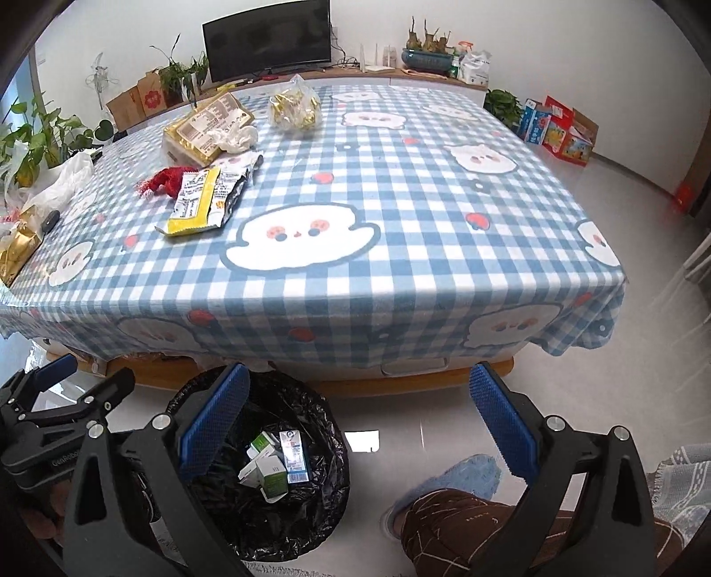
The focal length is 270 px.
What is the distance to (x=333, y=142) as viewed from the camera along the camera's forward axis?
0.316 metres

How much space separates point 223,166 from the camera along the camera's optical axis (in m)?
0.290

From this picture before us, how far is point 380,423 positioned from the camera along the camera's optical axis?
21.60 inches

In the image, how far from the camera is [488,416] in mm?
88

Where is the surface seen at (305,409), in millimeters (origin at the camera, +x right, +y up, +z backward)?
(-77, -162, -339)

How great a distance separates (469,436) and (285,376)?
0.440 metres

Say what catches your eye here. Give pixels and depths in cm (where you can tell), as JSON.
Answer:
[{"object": "red scrap", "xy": [162, 180], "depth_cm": 24.9}, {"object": "black bag", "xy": [320, 515], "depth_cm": 25.5}, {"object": "tan packet", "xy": [207, 127], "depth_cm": 28.5}, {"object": "white plastic bag", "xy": [67, 178]}, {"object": "yellow snack wrapper", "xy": [200, 202], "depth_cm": 22.2}, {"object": "blue checked cloth", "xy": [400, 249], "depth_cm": 20.6}]

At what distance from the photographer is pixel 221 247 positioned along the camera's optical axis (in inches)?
8.15

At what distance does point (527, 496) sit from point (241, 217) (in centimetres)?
26.4

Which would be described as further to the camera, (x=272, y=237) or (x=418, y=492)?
(x=418, y=492)

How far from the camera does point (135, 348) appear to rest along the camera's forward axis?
245mm

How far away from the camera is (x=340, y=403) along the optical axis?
573 millimetres

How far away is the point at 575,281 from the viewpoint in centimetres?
19.3

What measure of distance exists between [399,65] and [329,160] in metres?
1.547

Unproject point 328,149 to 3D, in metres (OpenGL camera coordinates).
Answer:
(-0.041, 0.171, -0.303)

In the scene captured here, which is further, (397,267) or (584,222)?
(584,222)

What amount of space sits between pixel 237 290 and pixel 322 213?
0.098 metres

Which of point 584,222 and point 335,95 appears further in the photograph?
point 335,95
